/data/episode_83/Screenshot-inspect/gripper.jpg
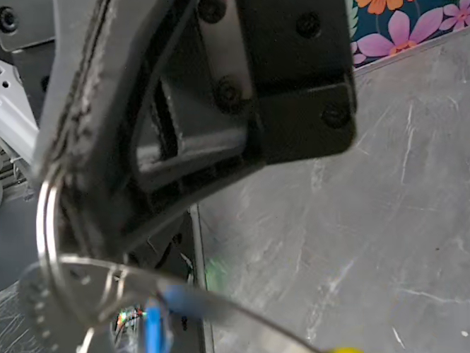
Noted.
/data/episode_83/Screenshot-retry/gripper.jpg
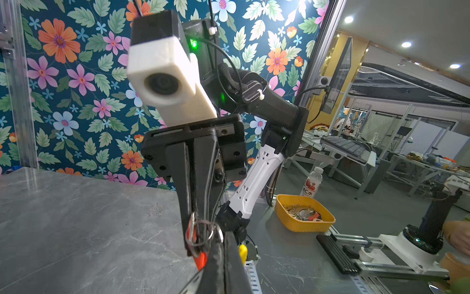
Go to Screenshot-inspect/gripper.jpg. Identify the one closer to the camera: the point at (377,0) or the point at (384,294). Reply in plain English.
The nearer to the camera, of the point at (377,0) and the point at (384,294), is the point at (384,294).

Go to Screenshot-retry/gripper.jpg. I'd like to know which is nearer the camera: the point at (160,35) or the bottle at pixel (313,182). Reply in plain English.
Of the point at (160,35) and the bottle at pixel (313,182), nearest the camera position is the point at (160,35).

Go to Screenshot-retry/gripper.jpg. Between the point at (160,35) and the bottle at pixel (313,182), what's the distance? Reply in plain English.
The segment joining the point at (160,35) and the bottle at pixel (313,182) has a length of 36.6 inches.

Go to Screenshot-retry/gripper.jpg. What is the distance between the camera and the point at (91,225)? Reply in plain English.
The point at (91,225) is at a depth of 18.8 inches.

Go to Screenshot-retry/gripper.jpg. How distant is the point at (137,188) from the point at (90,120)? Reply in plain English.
In the real scene, the point at (90,120) and the point at (137,188) are separated by 12.2 inches, point to point.

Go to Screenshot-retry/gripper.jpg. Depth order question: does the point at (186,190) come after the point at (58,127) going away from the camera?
No

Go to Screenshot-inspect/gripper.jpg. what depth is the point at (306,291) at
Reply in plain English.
Measured from the camera, the point at (306,291) is 20.8 inches away.

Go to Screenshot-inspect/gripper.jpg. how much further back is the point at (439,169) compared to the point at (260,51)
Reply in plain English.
Behind the point at (260,51), at a greater camera distance, sits the point at (439,169), by 17.1 inches.

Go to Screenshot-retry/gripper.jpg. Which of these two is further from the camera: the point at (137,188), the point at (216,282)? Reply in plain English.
Between the point at (216,282) and the point at (137,188), the one that lies farther from the camera is the point at (137,188).

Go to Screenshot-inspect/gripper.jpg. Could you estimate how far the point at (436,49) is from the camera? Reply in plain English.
Along the camera's viewing axis, the point at (436,49) is 27.7 inches out.

